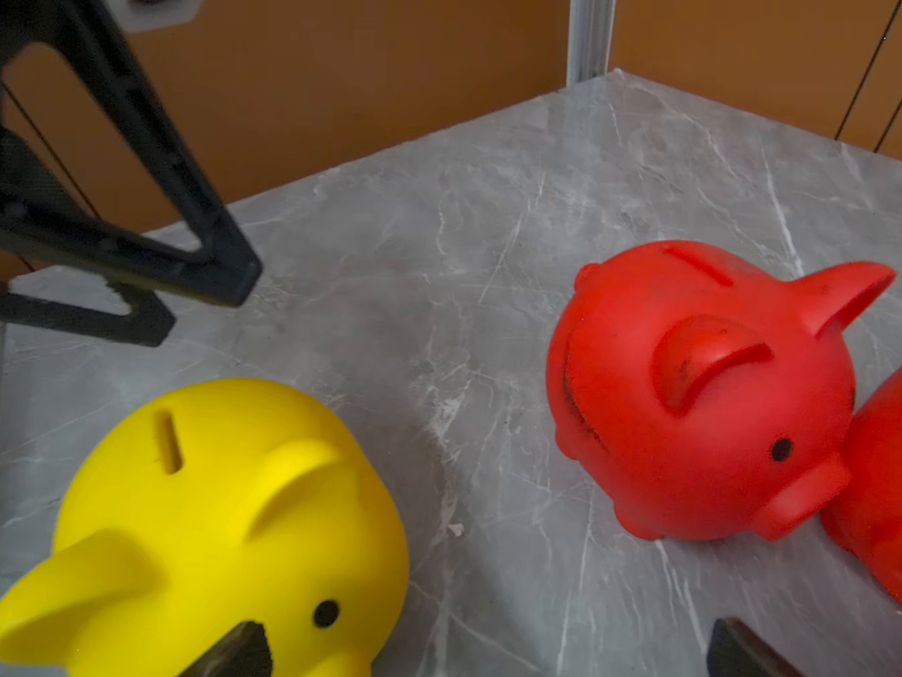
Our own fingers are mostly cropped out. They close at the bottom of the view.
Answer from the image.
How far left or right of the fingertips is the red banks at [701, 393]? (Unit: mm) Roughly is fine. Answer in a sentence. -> The side offset from the fingertips to the red banks at [701, 393] works out to 64 millimeters right.
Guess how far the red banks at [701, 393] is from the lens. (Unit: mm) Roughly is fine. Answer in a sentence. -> The picture puts the red banks at [701, 393] at a depth of 138 millimeters.
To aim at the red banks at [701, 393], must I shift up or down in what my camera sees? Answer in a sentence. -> To point right at the red banks at [701, 393], the image-frame shift for the gripper is up.
